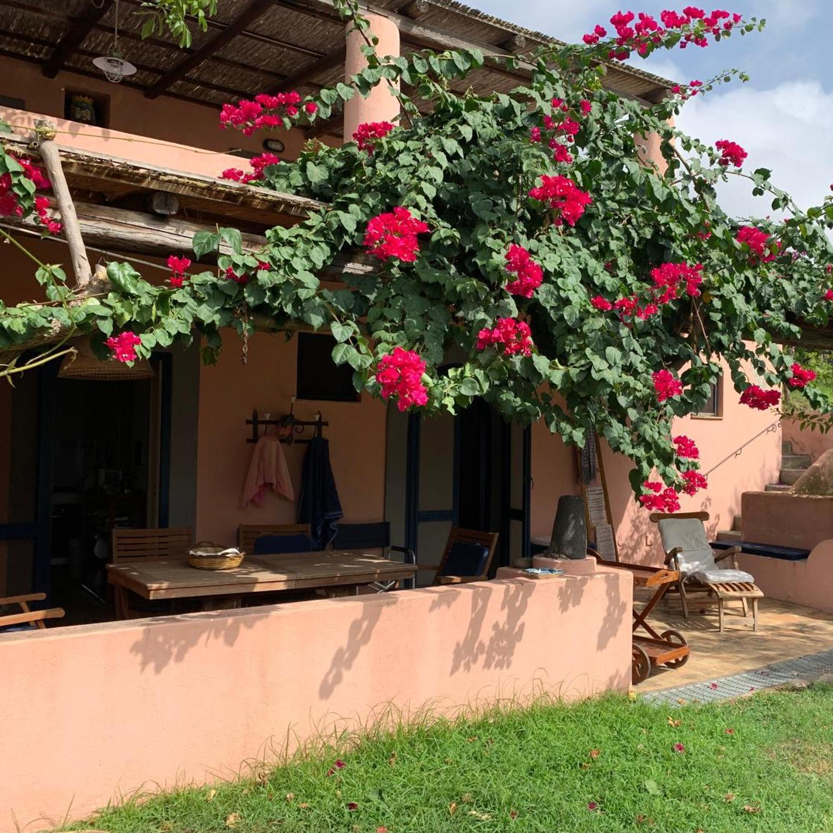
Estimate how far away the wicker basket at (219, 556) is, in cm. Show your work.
Edge pixels: (187, 554), (243, 560)
True size ≈ 33.3 cm
Apparent size = √((243 - 187)² + (560 - 554)²) = 56 px
Focal length ≈ 850 px
Depth = focal length × true size / apparent size = 850 × 33.3 / 56 = 505.4 cm
